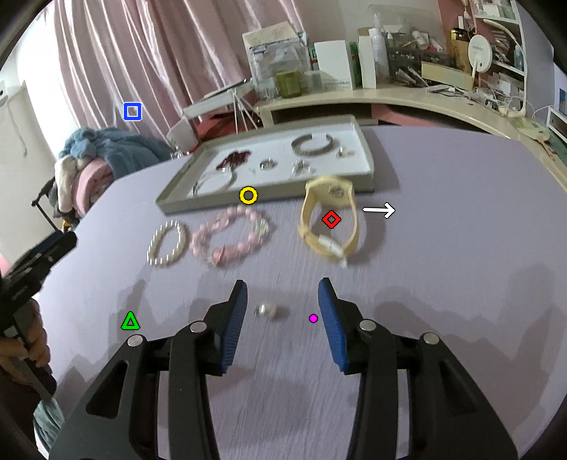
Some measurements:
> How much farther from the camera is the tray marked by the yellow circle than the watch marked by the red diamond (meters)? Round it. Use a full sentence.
Behind the watch marked by the red diamond, at a greater camera distance, sits the tray marked by the yellow circle, by 0.04 m.
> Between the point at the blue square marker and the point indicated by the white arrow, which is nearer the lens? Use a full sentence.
Looking at the point indicated by the white arrow and the point at the blue square marker, what sits nearer the lens is the point indicated by the white arrow.
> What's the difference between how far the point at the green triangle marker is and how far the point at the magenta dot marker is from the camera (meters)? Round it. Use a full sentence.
The depth of the point at the green triangle marker exceeds that of the point at the magenta dot marker by 0.03 m.
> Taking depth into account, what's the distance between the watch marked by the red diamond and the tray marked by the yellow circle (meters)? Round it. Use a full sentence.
The segment joining the watch marked by the red diamond and the tray marked by the yellow circle has a length of 0.10 m.
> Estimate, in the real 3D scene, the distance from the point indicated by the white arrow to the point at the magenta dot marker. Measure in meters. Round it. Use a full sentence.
In the real scene, the point indicated by the white arrow and the point at the magenta dot marker are separated by 0.13 m, point to point.
